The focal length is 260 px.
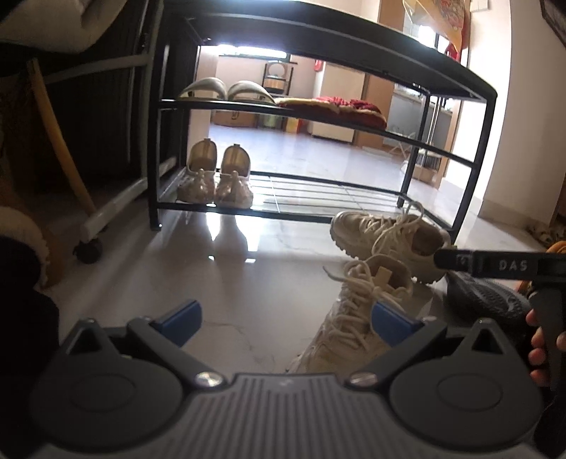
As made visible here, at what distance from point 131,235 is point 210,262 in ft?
0.62

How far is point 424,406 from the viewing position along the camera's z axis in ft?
0.14

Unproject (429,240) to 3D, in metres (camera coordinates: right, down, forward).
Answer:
(0.271, 0.001, 0.435)

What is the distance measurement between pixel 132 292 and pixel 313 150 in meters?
1.67

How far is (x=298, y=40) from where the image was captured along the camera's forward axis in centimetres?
47.7

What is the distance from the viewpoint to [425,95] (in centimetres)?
69.9

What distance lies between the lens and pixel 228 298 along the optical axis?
37.0cm

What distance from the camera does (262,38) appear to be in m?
0.49

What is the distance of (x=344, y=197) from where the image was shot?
2.814 ft

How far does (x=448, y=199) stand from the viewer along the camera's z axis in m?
1.27

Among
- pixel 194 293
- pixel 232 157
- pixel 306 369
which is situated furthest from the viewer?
pixel 232 157

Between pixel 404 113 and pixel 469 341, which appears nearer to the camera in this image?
pixel 469 341

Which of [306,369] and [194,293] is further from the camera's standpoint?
[194,293]

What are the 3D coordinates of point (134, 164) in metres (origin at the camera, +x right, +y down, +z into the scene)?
(-0.381, -0.195, 0.573)

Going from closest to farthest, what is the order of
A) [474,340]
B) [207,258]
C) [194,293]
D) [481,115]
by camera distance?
[474,340] → [194,293] → [207,258] → [481,115]

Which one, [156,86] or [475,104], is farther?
[475,104]

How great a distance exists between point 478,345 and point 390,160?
8.098 feet

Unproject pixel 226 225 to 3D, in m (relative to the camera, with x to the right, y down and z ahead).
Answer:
(-0.128, -0.032, 0.569)

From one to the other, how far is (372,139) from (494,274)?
2843mm

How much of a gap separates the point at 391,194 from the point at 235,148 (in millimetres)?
576

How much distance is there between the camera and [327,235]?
60.5cm

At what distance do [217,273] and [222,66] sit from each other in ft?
10.15

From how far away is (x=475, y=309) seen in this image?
296mm
